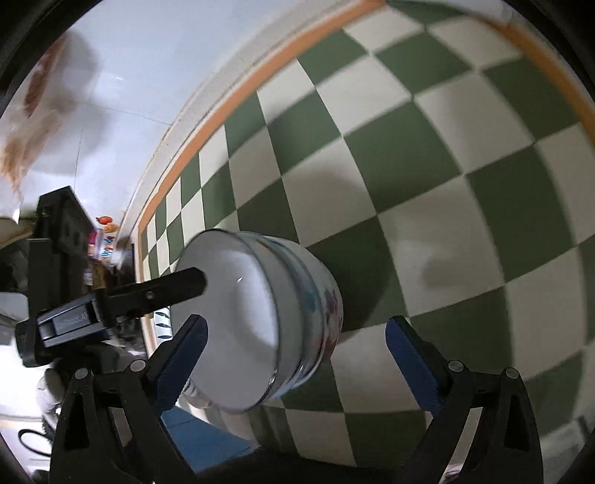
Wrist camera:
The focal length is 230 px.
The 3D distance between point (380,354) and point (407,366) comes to 0.084m.
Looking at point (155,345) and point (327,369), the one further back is point (155,345).
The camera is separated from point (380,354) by 0.157m.
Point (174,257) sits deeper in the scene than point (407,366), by 0.300m.
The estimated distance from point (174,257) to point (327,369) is 0.332m.
